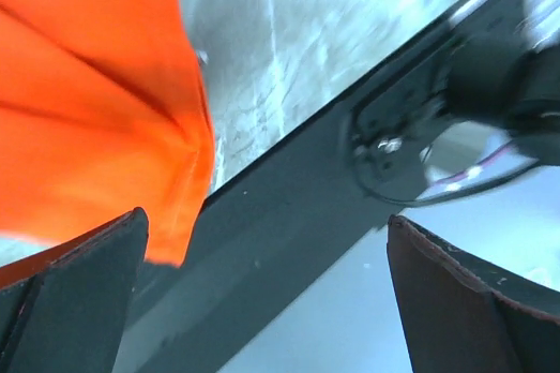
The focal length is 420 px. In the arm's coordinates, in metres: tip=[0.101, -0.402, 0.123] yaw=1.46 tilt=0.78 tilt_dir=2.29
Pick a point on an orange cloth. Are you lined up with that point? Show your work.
Orange cloth: at (75, 118)
Spot straight below the gripper: (165, 149)
Offset right in the image: about -0.044 m
Offset up in the image: about 0.022 m
Image right, in the arm's axes = (cos(yaw), sin(yaw)) = (cos(1.46), sin(1.46)) = (0.111, 0.994)
Image up, in the arm's axes = (-sin(yaw), cos(yaw)) = (-0.994, 0.111)
Move = offset right * image right + offset up * image up = -0.044 * (0.111, 0.994) + 0.022 * (-0.994, 0.111) = (-0.027, -0.041) m
Goal = tip + move = (0.101, -0.402) + (-0.027, -0.041) = (0.074, -0.443) m
Distance to move = sqrt((-0.027)^2 + (-0.041)^2) = 0.049 m
Lined up (within 0.02 m)? 0.049 >= 0.02, so no
